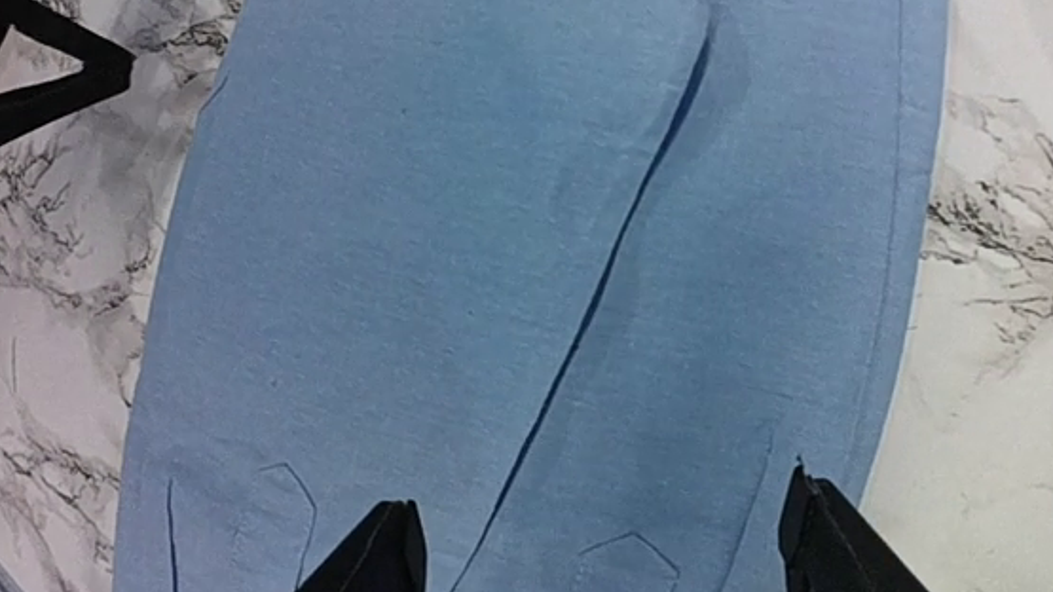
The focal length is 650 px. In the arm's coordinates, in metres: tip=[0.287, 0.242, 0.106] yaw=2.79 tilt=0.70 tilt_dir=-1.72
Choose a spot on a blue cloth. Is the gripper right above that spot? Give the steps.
Blue cloth: at (543, 241)
Where the gripper would land: (636, 450)
Offset right in the image ≈ -0.027 m
Offset up in the image ≈ 0.062 m
Image right, in the arm's axes = (cos(yaw), sin(yaw)) = (cos(2.79), sin(2.79)) = (-0.939, 0.344)
Image up, in the arm's axes = (-sin(yaw), cos(yaw)) = (-0.344, -0.939)
Move = offset right · image right + offset up · image up = -0.027 · (-0.939, 0.344) + 0.062 · (-0.344, -0.939) = (0.004, -0.068) m
Goal = tip + move = (0.287, 0.242) + (0.004, -0.068) = (0.291, 0.174) m
Distance to move = √(0.004² + (-0.068)²) = 0.068 m
Lined up (within 0.02 m)? 0.068 ≥ 0.02, so no
